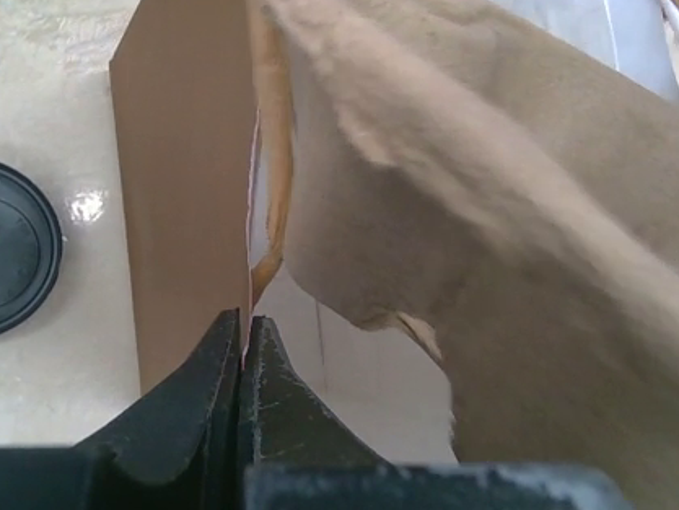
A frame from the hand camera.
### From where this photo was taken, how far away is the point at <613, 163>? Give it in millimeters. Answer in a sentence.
The range from the camera to the point at <613, 163> is 106 mm.

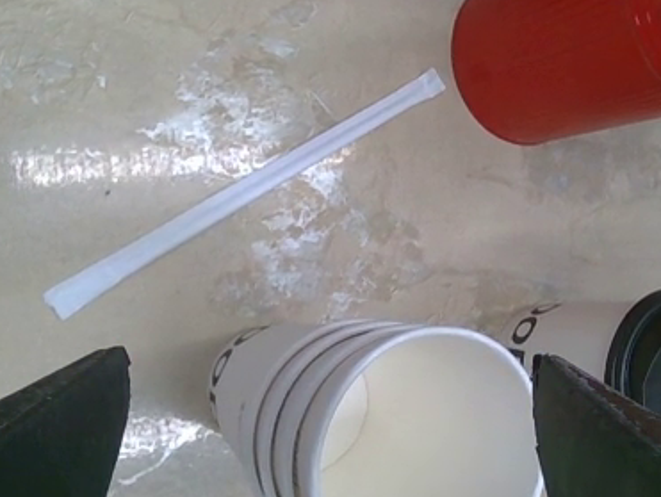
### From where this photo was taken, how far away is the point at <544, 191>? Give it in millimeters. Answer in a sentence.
The range from the camera to the point at <544, 191> is 439 mm.

